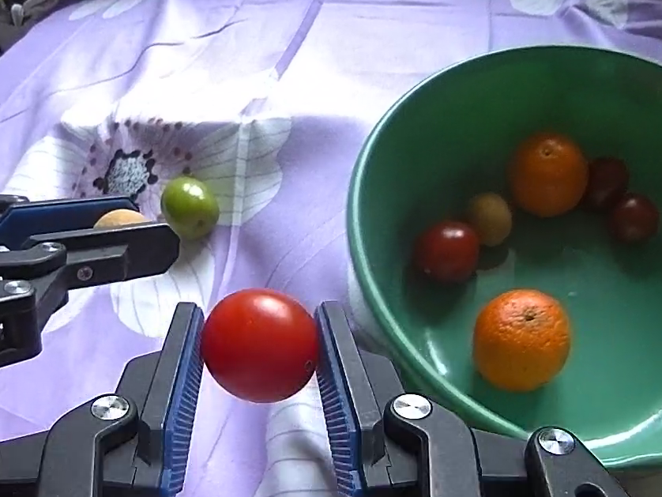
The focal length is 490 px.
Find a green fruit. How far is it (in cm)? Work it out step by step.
Position in the image: (189, 206)
Edge pixels: (166, 185), (211, 229)
Apparent span = sqrt((211 - 166)**2 + (229 - 185)**2) = 63 px
Physical span ~ 3.7 cm
Depth = focal length * physical span / apparent span = 490 * 3.7 / 63 = 28.8 cm
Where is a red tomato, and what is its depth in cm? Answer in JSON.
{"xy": [259, 341], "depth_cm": 10.5}
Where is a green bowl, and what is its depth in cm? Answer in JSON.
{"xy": [654, 317], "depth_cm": 16.5}
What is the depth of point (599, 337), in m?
0.17
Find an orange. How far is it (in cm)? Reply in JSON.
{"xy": [522, 338], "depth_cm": 15.6}
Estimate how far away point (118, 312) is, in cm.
26.2
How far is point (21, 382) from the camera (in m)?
0.24
